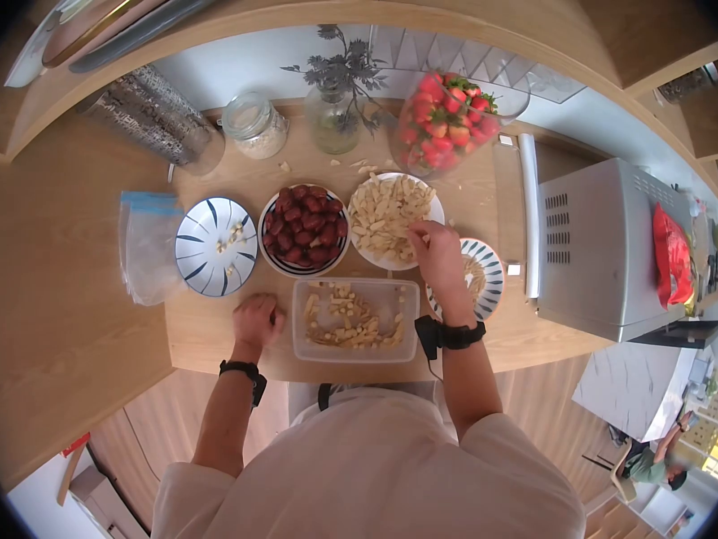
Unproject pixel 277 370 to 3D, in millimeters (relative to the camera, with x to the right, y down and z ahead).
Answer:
(-180, 222, 561)

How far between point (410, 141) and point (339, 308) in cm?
33.8

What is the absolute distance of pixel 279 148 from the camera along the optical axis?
49.5 centimetres

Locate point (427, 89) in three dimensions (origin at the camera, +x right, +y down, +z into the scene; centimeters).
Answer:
(9.2, -24.5, 31.0)

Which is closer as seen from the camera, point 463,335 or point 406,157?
point 463,335

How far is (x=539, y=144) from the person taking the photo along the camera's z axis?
51.1 centimetres

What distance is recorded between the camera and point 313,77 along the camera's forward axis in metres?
0.287

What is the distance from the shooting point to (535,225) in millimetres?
536

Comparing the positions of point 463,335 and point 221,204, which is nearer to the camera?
point 463,335

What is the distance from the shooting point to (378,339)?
547mm

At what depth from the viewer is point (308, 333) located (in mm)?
536

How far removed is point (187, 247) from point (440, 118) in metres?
0.537

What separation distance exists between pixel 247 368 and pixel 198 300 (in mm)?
218

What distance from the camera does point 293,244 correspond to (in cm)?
49.2

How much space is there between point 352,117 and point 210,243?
17.05 inches

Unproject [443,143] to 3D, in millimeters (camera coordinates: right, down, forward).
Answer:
(126, -188, 367)

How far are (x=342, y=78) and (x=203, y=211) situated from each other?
39.0cm

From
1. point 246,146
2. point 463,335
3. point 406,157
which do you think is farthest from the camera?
point 406,157

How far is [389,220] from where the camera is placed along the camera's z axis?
51.6cm

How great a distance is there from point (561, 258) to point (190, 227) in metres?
0.780

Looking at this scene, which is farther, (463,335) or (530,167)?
(530,167)

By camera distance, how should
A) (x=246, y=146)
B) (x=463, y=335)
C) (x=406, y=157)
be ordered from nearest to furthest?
(x=463, y=335) → (x=246, y=146) → (x=406, y=157)

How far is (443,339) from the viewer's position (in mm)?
394
